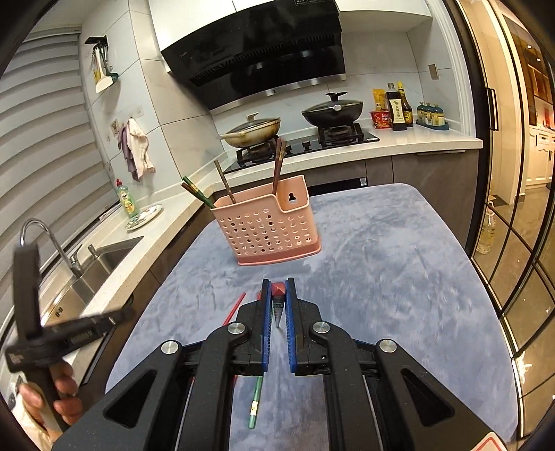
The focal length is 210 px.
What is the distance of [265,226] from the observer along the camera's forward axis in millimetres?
398

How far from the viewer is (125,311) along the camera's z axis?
0.19m

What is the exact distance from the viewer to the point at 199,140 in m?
1.11

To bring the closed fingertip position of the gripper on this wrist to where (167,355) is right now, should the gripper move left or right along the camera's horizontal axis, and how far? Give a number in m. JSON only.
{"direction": "left", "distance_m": 0.038}

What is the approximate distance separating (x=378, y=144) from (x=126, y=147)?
1154 mm

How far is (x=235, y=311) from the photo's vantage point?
1.184ft

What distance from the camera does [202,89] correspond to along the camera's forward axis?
102.0 centimetres

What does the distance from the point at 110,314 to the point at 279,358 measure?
22.2 centimetres

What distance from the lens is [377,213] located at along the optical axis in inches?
18.41

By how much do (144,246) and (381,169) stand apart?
0.91 meters

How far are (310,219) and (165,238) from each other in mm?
471

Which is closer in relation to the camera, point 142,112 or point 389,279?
point 389,279

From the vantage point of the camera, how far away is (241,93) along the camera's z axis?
109.5 cm

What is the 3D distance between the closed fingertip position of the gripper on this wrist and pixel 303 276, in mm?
260

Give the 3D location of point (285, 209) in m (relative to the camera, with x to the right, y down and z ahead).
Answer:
(0.014, -0.049, 0.436)

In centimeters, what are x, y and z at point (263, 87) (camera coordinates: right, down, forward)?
(-9.2, -86.3, 106.2)

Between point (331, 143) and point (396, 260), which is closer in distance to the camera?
point (396, 260)

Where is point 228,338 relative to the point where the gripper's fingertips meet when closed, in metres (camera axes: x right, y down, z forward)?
(-0.019, 0.000, -0.062)

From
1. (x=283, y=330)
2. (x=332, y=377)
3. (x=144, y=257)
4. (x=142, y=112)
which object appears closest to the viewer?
(x=332, y=377)

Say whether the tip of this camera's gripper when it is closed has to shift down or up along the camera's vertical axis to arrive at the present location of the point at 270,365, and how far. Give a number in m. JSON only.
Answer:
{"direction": "down", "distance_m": 0.144}

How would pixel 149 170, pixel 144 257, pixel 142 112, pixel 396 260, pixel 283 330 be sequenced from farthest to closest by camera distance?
pixel 149 170
pixel 142 112
pixel 144 257
pixel 396 260
pixel 283 330

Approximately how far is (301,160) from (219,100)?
773 millimetres

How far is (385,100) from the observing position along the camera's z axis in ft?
3.37

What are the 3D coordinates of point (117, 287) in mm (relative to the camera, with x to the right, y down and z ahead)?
(-406, 136, 415)

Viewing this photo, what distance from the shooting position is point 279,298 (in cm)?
11.1

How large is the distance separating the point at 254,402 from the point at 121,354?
0.33m

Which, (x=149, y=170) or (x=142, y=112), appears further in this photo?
(x=149, y=170)
